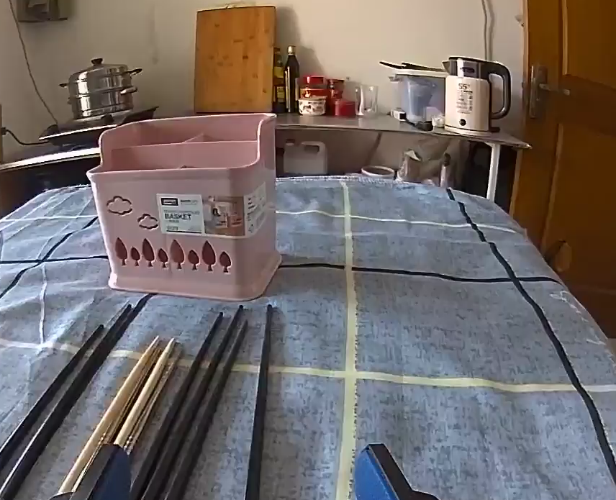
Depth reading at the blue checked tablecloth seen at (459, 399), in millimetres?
Around 244 millimetres
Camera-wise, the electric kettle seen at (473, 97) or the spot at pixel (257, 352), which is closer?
The spot at pixel (257, 352)
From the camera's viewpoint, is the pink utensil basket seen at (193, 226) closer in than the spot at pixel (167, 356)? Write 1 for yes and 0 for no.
0
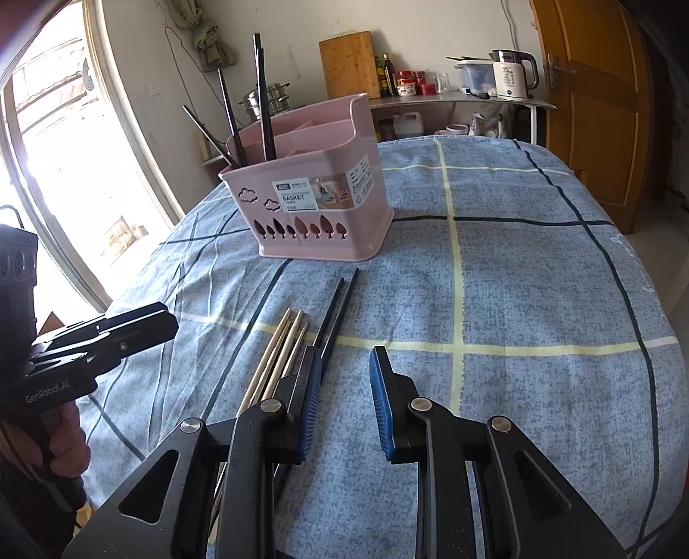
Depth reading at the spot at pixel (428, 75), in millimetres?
Around 1040 millimetres
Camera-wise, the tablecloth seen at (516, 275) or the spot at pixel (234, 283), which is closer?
The tablecloth seen at (516, 275)
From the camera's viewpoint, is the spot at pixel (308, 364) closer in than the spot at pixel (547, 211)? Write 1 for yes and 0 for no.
1
